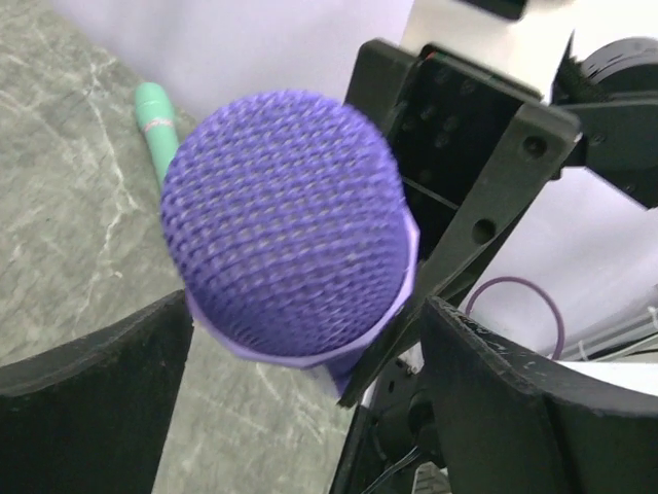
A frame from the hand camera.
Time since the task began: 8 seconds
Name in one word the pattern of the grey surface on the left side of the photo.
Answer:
marble
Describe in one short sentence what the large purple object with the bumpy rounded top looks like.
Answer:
It looks like a toy microphone with a textured head.
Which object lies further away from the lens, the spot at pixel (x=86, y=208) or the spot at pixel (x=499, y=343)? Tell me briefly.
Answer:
The spot at pixel (x=86, y=208) sits farther back.
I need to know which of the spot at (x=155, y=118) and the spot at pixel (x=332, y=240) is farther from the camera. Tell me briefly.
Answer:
That's the spot at (x=155, y=118).
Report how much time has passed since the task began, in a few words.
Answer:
8 seconds
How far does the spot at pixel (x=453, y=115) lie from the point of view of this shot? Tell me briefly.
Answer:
Looks like 17.0 centimetres.
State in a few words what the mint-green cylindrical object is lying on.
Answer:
the grey marbled surface
